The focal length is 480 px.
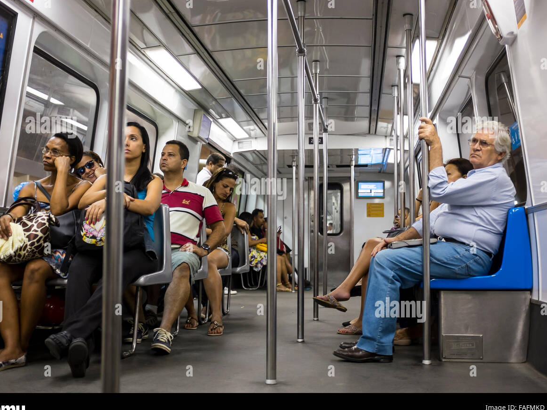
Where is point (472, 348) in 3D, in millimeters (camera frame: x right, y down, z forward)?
(1045, 757, 2563)

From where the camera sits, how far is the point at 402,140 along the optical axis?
492 cm

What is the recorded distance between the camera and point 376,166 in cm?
997

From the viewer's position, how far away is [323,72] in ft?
19.2

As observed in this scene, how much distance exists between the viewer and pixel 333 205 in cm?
1019

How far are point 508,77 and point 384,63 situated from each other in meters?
1.90

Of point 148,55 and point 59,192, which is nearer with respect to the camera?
point 59,192

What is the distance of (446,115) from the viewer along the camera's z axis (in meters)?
5.55

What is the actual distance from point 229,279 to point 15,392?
8.92 ft

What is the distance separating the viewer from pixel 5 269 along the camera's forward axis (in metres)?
2.56

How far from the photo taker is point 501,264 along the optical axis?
2600 mm

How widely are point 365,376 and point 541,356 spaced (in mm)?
861

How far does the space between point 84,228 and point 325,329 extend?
80.7 inches

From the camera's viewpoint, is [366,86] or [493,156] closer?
[493,156]

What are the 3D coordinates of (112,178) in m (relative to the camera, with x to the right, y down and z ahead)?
(-0.38, -0.06, 1.14)

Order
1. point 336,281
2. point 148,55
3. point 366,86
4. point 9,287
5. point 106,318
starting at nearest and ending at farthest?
point 106,318
point 9,287
point 148,55
point 366,86
point 336,281

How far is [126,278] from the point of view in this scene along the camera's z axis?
8.17 ft

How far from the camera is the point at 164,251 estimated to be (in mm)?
2787

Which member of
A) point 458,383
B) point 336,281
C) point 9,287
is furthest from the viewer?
point 336,281

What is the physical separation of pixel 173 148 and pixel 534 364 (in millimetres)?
2556

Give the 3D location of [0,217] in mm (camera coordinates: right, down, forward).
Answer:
(-1513, 69, 2639)
